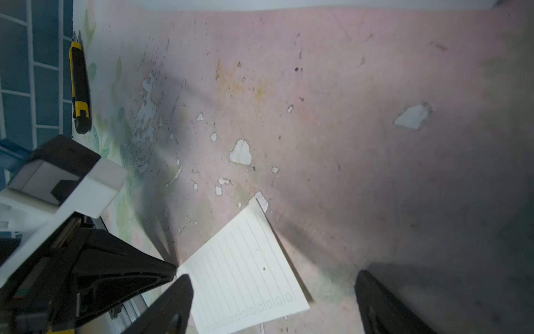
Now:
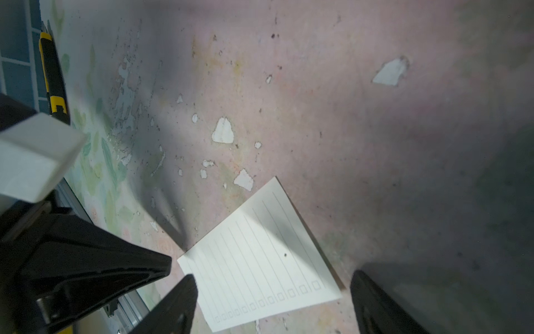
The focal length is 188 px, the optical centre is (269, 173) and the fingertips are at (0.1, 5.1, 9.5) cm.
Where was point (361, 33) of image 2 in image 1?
[384, 76]
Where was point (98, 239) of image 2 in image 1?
[121, 248]
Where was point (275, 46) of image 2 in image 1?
[298, 79]
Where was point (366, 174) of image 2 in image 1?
[384, 212]
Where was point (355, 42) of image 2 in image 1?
[378, 84]
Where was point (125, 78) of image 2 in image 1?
[148, 92]
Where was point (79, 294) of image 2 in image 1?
[102, 293]
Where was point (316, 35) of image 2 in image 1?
[339, 74]
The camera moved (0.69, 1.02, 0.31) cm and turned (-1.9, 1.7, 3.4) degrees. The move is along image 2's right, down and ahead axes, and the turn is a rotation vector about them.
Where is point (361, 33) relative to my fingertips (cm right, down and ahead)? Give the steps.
Match in image 1: (384, 76)
Lens distortion: small
With the camera's turn undone = (384, 76) rotated by (1.9, -1.7, -3.4) degrees = (372, 63)
Shift in y = 63 − 33 = 30 px
Pixels from centre = 63 − 173 = -110 px
Depth = (focal length × move down − pixels from centre × move ahead) ÷ shift = (188 × 1.02 − (-110) × 0.31) ÷ 30 = (191.76 − (-34.1)) ÷ 30 = 225.86 ÷ 30 = 7.5 cm
Right of the camera ≈ 3.7 cm
Down from the camera ≈ -5.3 cm
Offset = (right, down, depth) − fingertips = (3.7, -5.3, 7.5) − (0.1, 5.1, 9.5) = (3.6, -10.4, -2.0) cm
Is that point where the fingertips would close? no
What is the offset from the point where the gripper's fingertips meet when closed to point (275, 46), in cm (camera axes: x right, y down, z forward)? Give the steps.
Match in image 1: (298, 79)
Lens distortion: small, but non-square pixels can throw off triangulation
Depth ≈ 10.2 cm
Right of the camera ≈ 0.3 cm
Down from the camera ≈ -6.4 cm
Offset = (right, down, depth) − fingertips = (0.3, -6.4, 10.2) − (0.1, 5.1, 9.5) = (0.2, -11.5, 0.7) cm
Is that point where the fingertips would close? no
